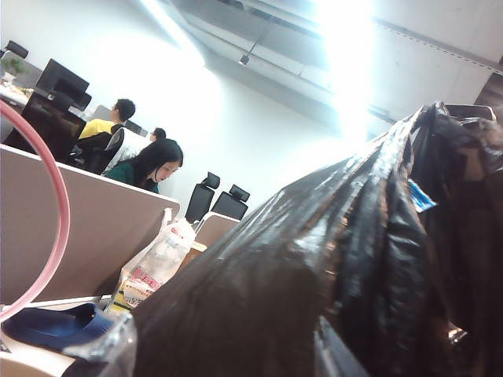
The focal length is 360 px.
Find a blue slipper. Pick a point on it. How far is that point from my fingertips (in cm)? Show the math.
Where the fingertips would meet: pixel (223, 332), depth ≈ 9.5 cm
Blue slipper: pixel (55, 330), depth ≈ 74.3 cm
Forward = object depth - fingertip depth = 74.3 - 9.5 = 64.8 cm
Right of the fingertips ≈ -41.1 cm
Down from the fingertips ≈ 25.4 cm
Total distance = √(forward² + right² + down²) = √(64.8² + (-41.1)² + 25.4²) = 80.8 cm
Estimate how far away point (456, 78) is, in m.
2.76
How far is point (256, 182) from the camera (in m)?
5.16
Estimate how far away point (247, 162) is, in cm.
524.9
